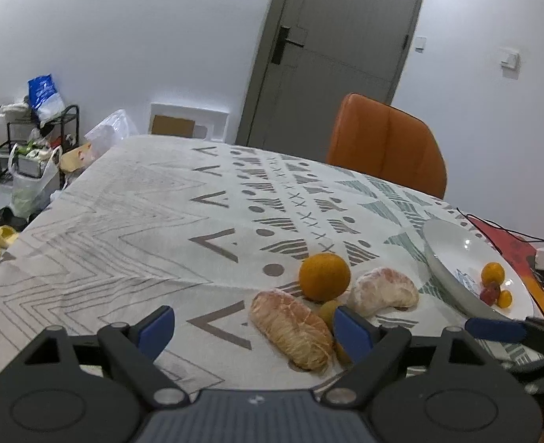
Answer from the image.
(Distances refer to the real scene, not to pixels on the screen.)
Question: Checking: how far is the point at 147,124 from the point at 307,94?
Answer: About 3.1 ft.

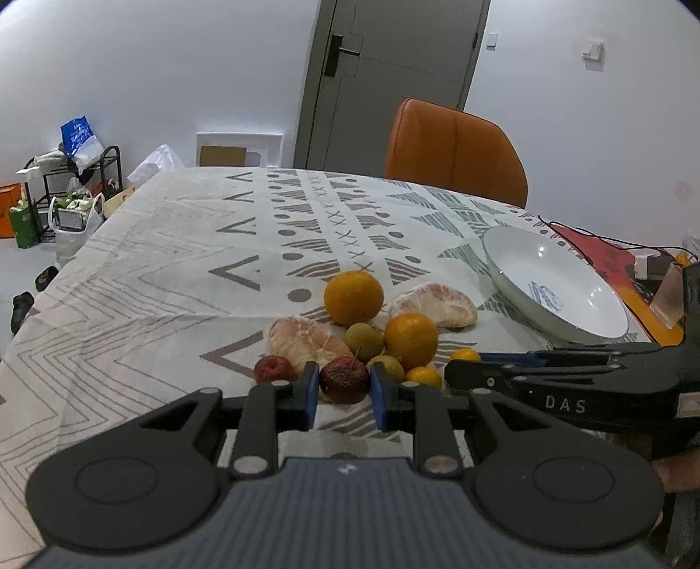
Question: Checking: how far is the point at 474,28 from the point at 393,22?
Answer: About 1.6 ft.

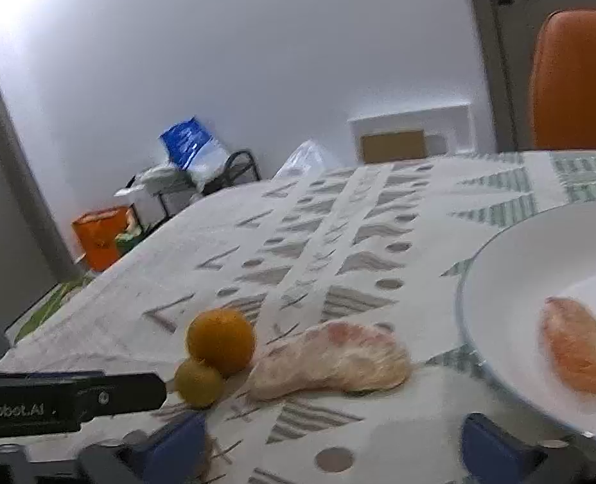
Question: Checking: how far is the point at 8,127 from the point at 410,477?
Answer: About 9.2 ft.

